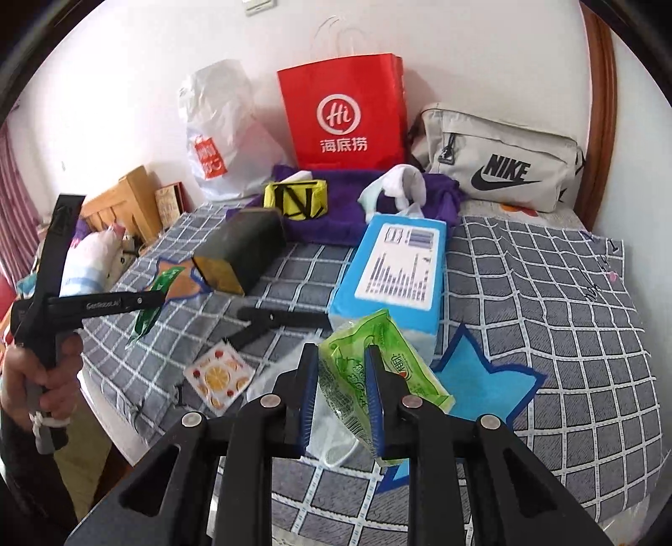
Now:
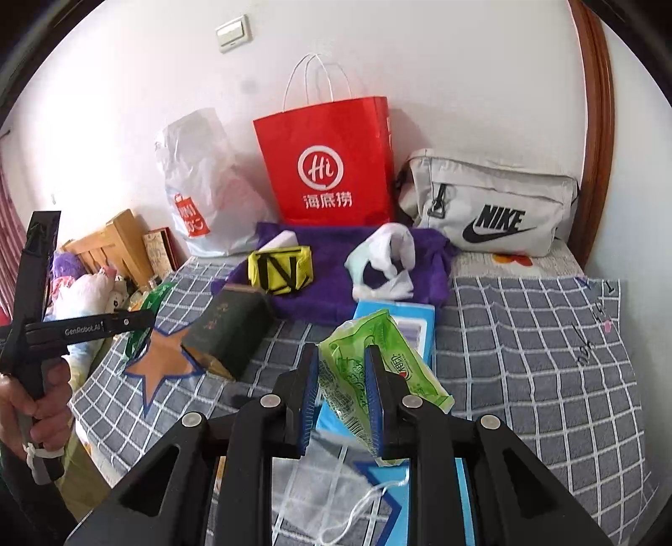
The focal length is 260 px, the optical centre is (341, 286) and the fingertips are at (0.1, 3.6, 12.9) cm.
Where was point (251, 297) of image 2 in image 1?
[266, 215]
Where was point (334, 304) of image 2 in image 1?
[348, 223]
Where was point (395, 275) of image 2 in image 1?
[407, 206]
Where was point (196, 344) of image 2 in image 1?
[207, 254]
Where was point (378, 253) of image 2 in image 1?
[391, 183]
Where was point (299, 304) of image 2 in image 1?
[313, 226]
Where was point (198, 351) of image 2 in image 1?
[208, 259]
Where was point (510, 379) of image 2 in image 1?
[521, 298]
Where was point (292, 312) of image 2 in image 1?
[306, 232]
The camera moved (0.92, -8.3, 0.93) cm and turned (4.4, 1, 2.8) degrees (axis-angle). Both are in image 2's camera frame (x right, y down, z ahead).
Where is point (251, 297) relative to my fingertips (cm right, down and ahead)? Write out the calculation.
Match in image 1: (266, 215)
Lens distortion: too large to triangulate
Depth: about 33.8 cm
Right of the camera: about -12.2 cm
Down from the camera: about 1.5 cm
From the fingertips = (right, down, depth) - fingertips = (-12.2, 1.5, 33.8) - (0.1, 3.6, 12.9) = (-12.3, -2.1, 20.9) cm
Between the fingers? no
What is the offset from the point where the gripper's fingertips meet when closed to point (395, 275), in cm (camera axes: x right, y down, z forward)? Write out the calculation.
Match in image 1: (407, 206)
Lens distortion: too large to triangulate
Depth: about 37.9 cm
Right of the camera: about 8.1 cm
Down from the camera: about -1.6 cm
From the fingertips = (right, down, depth) - fingertips = (8.1, -1.6, 37.9) - (0.1, 3.6, 12.9) = (8.0, -5.2, 25.0) cm
Between the fingers? no
